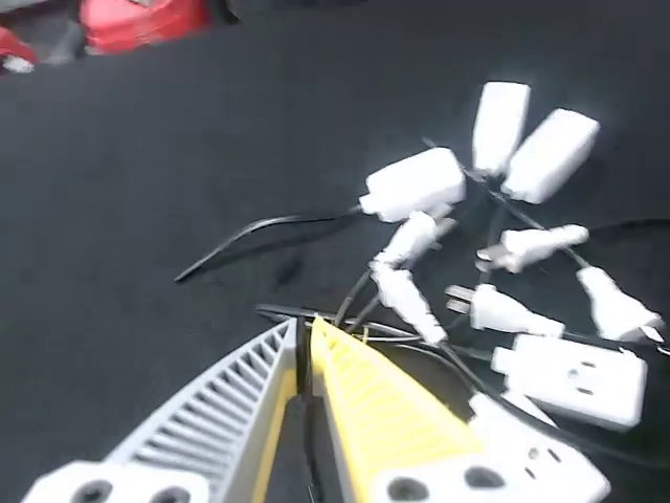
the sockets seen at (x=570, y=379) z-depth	19cm
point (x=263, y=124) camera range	31cm
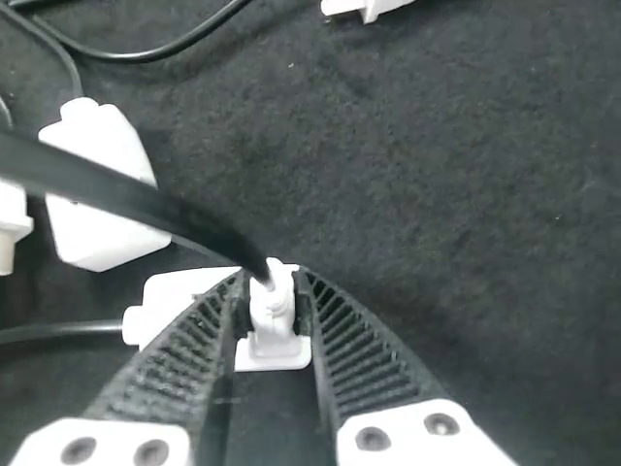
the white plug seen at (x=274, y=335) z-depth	12cm
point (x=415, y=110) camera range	16cm
